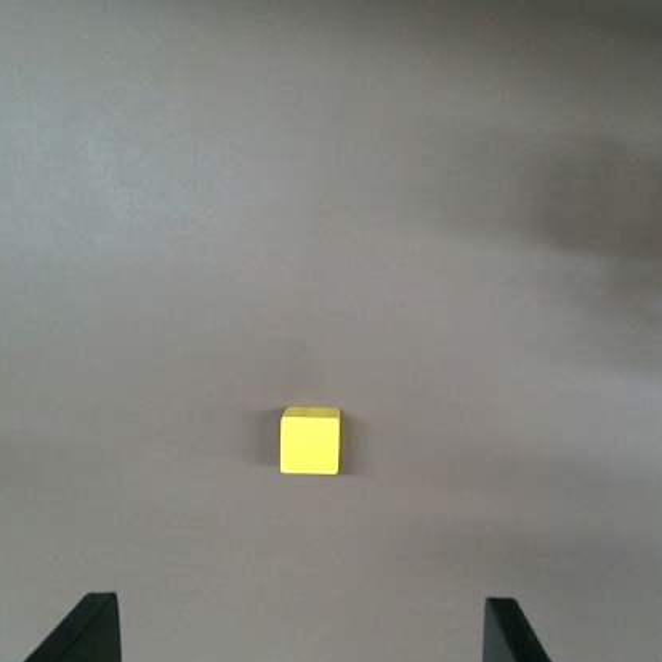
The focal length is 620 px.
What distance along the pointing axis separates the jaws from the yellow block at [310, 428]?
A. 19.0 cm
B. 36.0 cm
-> B. 36.0 cm
